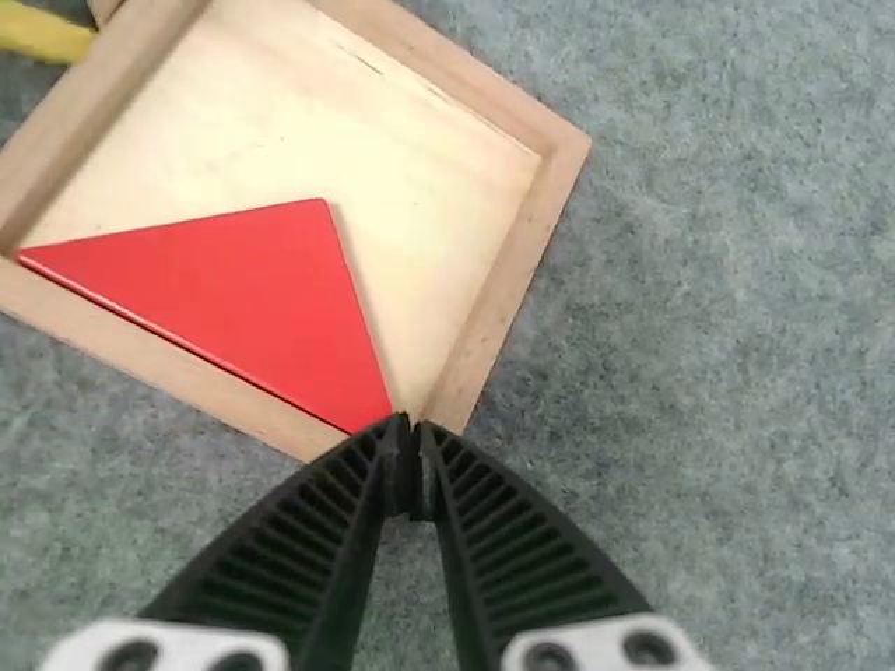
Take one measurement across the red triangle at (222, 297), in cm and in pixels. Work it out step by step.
Physical size ≈ 4.1 cm
Opposite edges: (194, 353), (271, 205)
Apparent size = sqrt((271 - 194)^2 + (353 - 205)^2) = 167 px
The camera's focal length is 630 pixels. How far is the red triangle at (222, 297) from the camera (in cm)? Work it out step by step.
Depth = focal length * physical size / apparent size = 630 * 4.1 / 167 = 15.5 cm
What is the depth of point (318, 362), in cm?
15.4
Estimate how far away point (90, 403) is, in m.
0.141
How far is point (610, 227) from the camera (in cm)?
19.7
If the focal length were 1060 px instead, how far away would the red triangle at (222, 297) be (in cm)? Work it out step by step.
Depth = focal length * physical size / apparent size = 1060 * 4.1 / 167 = 26.0 cm
